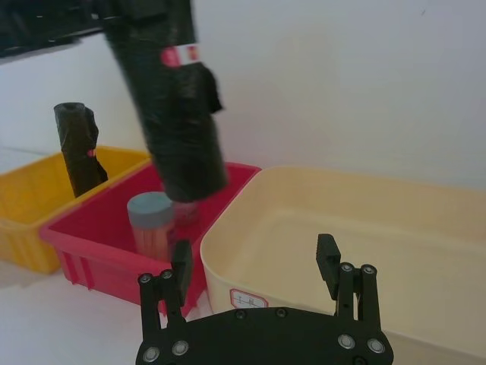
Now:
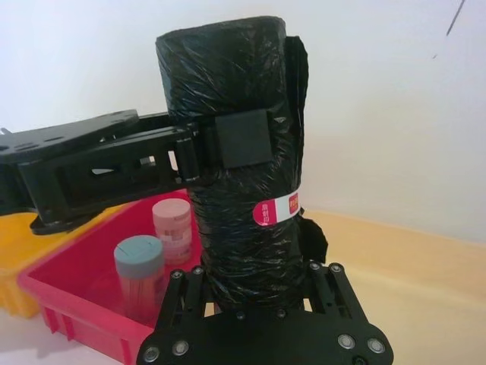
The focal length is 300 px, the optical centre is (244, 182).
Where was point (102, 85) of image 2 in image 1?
[102, 61]
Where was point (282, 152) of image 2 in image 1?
moved
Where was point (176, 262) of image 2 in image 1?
[183, 223]
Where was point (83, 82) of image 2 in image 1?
[82, 60]
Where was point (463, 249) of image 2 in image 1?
[456, 194]
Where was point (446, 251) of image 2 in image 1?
[440, 197]
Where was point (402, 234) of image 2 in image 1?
[398, 185]
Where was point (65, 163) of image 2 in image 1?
moved
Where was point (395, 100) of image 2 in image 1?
[386, 57]
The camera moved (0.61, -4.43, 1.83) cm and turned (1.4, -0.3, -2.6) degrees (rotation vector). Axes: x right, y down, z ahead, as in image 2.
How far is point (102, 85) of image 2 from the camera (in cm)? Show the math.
In image 1: (102, 61)
Lens distortion: small
With the camera's turn undone = (102, 61) rotated by (-1.4, 0.3, 2.6) degrees = (111, 64)
Parallax in y = 64 - 85 = -21 px
Pixels from centre = 64 - 182 = -118 px
Depth = (focal length · move down - pixels from centre · move ahead) / parallax = (300 · (-4.43) - (-118) · 1.83) / (-21) = (-1329 - (-215.94)) / (-21) = -1113.06 / (-21) = 53.0 cm
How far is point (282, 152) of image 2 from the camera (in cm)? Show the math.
In image 1: it moved, so can't triangulate
Depth ≈ 11.2 cm
